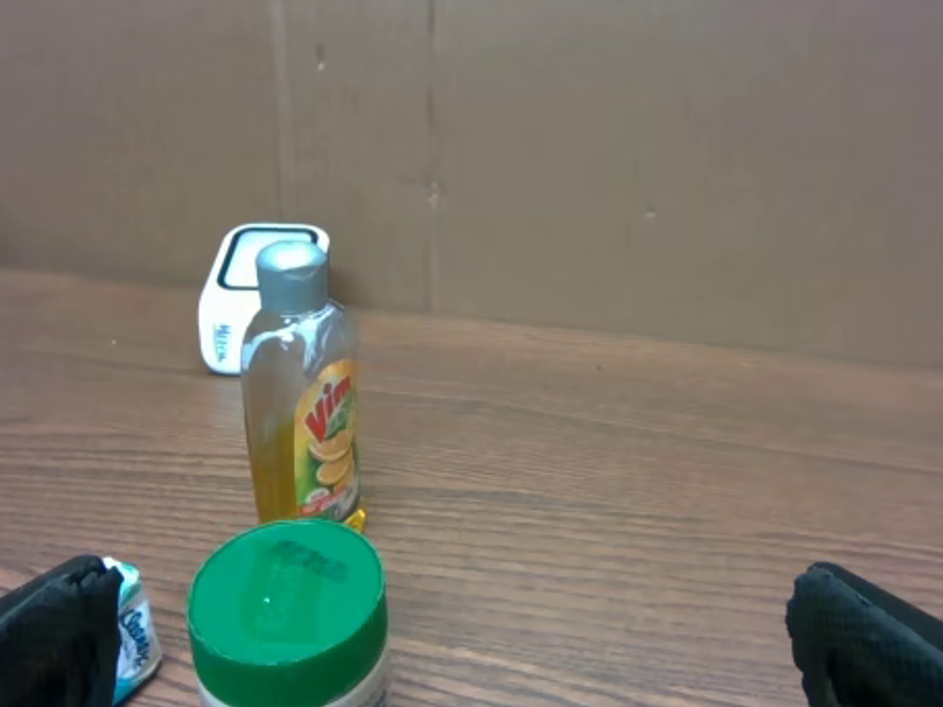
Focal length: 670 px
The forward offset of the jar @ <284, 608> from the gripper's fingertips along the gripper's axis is 8.8 cm.
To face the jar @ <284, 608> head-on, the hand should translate 6.0 cm left and 9.3 cm down.
